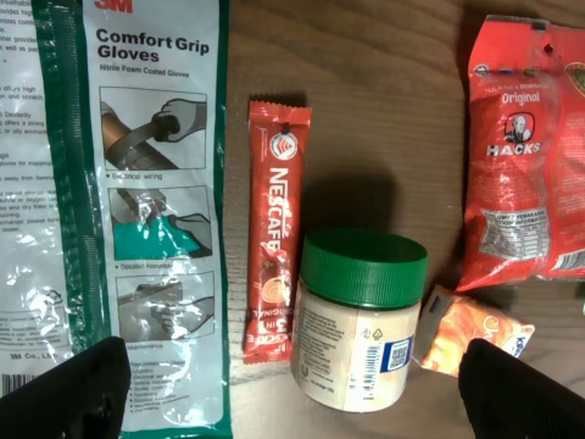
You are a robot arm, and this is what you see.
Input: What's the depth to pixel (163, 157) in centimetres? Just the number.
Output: 19.6
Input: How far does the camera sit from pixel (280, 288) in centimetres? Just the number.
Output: 23.2
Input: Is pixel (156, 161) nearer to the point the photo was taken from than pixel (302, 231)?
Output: Yes
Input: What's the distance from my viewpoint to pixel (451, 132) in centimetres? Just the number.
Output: 24.5
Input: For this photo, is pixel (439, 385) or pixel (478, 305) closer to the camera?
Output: pixel (478, 305)
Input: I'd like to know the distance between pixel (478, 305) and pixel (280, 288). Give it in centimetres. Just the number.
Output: 12.6
